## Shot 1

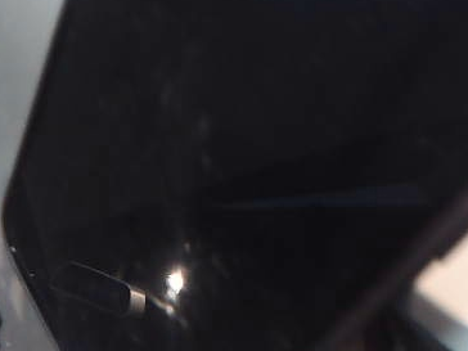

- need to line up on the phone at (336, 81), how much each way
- right by 2 cm, up by 4 cm
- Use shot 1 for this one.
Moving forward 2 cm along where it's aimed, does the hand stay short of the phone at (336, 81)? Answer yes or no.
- no
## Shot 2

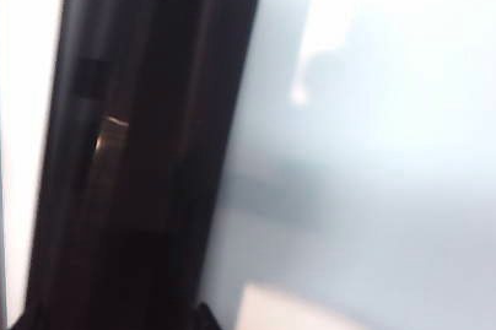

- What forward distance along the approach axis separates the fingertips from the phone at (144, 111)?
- 4 cm
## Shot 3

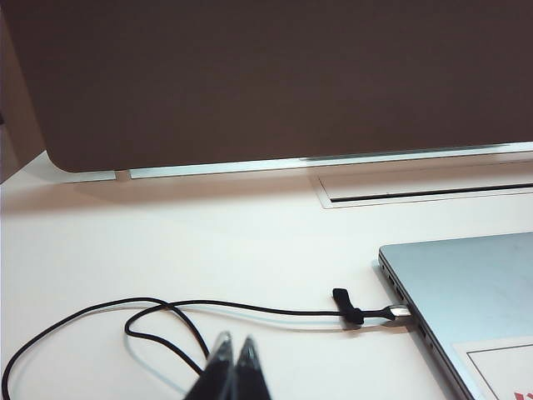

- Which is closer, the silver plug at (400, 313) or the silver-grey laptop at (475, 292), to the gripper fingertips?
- the silver plug
